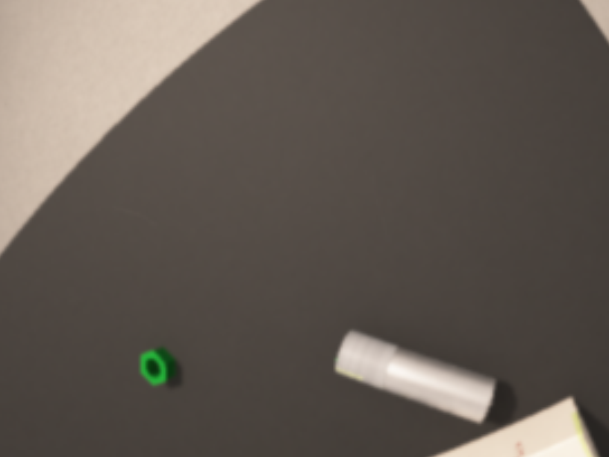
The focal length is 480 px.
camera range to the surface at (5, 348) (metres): 0.355
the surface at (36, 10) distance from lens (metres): 1.322
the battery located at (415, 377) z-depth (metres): 0.194
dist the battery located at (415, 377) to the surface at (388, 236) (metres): 0.065
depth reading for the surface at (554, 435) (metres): 0.161
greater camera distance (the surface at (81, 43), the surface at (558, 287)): surface at (81, 43)
